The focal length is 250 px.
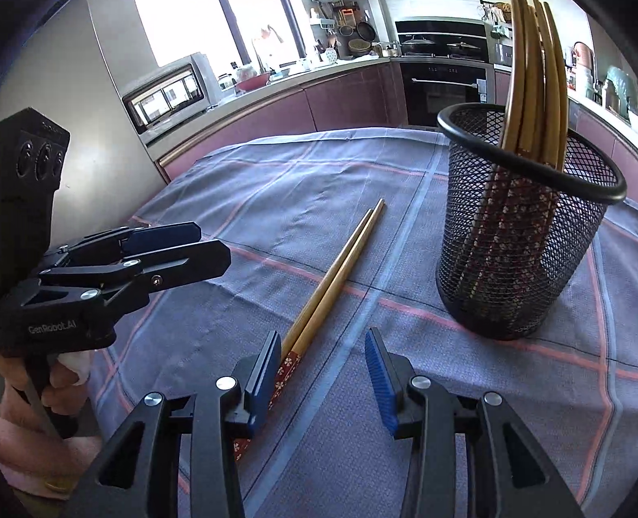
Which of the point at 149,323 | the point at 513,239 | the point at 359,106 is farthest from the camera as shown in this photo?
the point at 359,106

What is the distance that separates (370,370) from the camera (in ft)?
0.32

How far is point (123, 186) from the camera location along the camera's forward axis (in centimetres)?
39.2

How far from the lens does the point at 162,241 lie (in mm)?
151

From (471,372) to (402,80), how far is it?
235.5cm

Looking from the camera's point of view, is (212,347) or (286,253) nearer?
(212,347)

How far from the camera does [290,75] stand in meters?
1.36

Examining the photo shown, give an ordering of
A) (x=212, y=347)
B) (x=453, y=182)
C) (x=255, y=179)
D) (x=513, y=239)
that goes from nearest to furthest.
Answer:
1. (x=513, y=239)
2. (x=453, y=182)
3. (x=212, y=347)
4. (x=255, y=179)

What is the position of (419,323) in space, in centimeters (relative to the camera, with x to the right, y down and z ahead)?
(5.4, 3.4, 12.4)

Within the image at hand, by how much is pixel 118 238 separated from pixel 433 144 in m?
0.32

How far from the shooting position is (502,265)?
8.3cm

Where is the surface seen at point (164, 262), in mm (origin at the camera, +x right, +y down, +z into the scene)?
(-68, 0, 95)

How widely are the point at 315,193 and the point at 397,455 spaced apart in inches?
8.59

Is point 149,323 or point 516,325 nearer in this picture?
point 516,325

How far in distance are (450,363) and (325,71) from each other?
4.450ft

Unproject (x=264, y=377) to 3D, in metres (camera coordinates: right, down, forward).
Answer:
(-0.020, 0.043, 0.082)

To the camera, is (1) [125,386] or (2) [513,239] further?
(1) [125,386]

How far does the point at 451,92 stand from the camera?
1532mm

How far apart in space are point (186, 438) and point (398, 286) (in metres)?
0.16

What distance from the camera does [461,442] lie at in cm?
7.4

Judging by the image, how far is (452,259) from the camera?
11.3 cm

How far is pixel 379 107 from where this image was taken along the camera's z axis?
1.68m

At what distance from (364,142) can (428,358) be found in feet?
0.86
